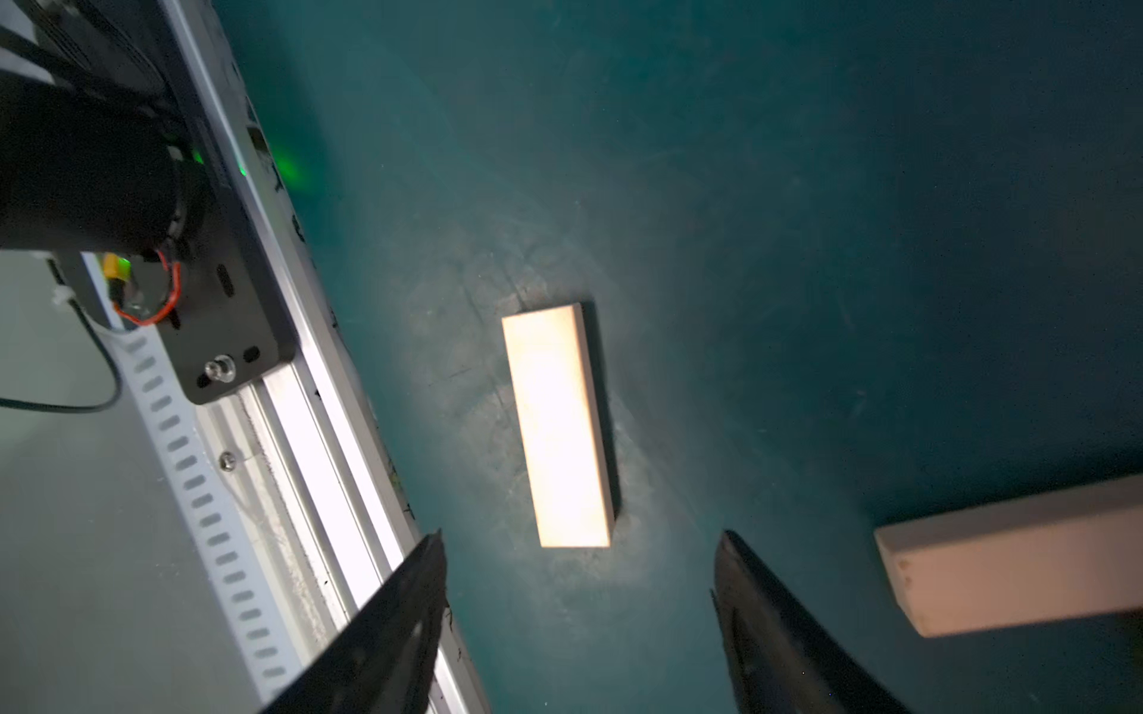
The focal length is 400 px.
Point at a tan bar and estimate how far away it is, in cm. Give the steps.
Location: (545, 338)
Endpoints: (540, 310), (580, 546)
Apparent size = √((580 − 540)² + (546 − 310)²) = 239 px
True size ≈ 9.1 cm
Depth = focal length × true size / apparent size = 400 × 9.1 / 239 = 15.2 cm
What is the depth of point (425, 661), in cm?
8.1
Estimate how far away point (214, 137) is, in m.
0.18
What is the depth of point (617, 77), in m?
0.15
